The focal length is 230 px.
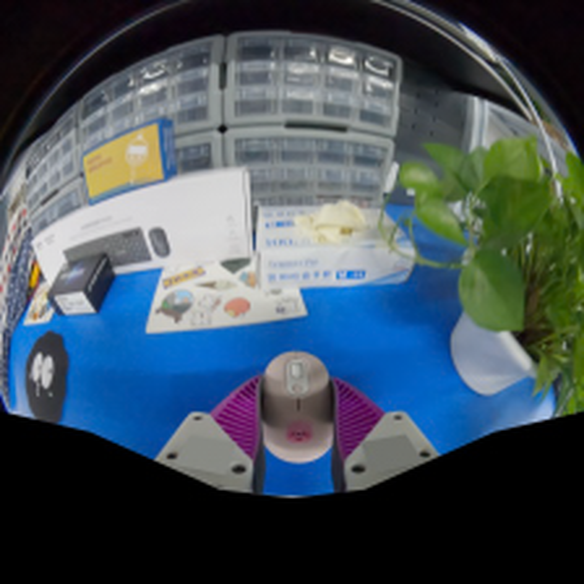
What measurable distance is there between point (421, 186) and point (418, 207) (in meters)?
0.017

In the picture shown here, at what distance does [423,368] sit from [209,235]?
0.339m

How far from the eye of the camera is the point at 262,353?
24.0 cm

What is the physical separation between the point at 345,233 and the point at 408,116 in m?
0.437

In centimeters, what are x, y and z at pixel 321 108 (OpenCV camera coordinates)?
(4.5, -27.9, 26.1)

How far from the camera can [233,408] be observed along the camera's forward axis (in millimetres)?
110

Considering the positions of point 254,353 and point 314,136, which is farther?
point 314,136

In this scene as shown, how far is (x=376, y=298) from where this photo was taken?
1.001 ft

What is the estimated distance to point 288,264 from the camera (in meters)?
0.279

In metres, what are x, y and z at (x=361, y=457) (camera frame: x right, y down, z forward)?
(0.027, 0.066, 0.069)

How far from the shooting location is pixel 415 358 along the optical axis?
234 mm

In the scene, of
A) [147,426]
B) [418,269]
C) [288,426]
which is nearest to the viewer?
[288,426]

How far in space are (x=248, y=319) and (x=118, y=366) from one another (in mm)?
184

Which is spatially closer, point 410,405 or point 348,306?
point 410,405

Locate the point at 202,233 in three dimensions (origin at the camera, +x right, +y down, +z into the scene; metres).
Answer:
(-0.133, -0.085, 0.311)

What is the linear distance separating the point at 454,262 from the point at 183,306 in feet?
1.658

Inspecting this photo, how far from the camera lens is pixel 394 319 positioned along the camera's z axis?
278 millimetres

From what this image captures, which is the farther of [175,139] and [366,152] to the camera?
[366,152]

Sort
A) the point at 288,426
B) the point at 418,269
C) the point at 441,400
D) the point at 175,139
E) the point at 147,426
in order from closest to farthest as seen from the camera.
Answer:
the point at 288,426 → the point at 147,426 → the point at 441,400 → the point at 175,139 → the point at 418,269

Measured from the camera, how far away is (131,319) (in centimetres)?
26.0

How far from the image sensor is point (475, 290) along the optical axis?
0.372 ft

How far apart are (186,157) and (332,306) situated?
311mm

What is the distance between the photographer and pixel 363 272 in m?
0.303
